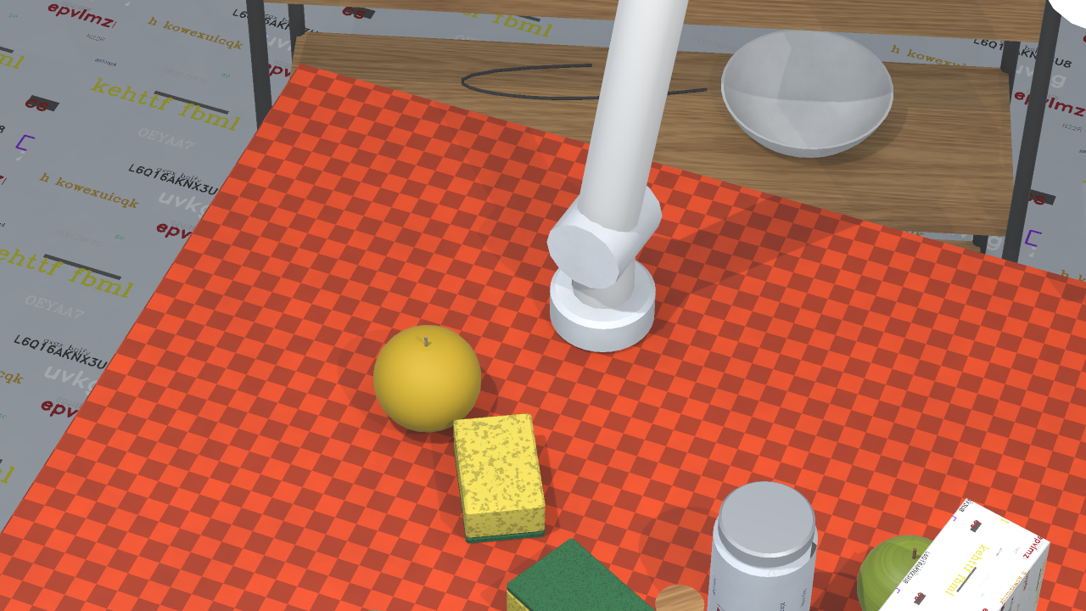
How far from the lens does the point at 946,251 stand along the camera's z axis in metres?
2.497

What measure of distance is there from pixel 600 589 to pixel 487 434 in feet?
0.547

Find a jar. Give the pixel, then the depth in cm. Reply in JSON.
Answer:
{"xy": [763, 550], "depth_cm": 212.4}

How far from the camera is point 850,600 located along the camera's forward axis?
2264 mm

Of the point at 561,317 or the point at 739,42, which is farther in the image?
the point at 739,42

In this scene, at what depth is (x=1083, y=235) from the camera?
3.683m

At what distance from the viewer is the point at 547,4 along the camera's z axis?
3.093 meters

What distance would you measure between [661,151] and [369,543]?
44.87 inches

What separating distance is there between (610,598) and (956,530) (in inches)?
11.90

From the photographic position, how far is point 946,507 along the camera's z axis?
2.322 meters

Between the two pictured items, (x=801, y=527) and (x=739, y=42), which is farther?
(x=739, y=42)

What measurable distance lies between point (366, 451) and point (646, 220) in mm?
275

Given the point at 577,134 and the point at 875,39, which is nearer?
the point at 577,134

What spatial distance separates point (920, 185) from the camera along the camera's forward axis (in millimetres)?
3321

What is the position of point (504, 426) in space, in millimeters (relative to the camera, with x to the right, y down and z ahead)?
(-29, 90, 2323)

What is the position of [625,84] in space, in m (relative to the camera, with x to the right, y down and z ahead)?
(0.059, -0.157, 2.214)

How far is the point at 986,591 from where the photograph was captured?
198.4 cm

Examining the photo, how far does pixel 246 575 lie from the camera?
2.275m
